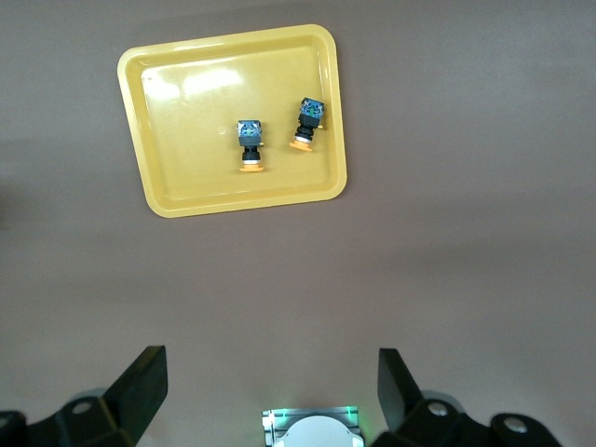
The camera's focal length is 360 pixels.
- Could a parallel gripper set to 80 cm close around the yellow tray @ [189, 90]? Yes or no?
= Yes.
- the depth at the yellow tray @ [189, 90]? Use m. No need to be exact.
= 0.58
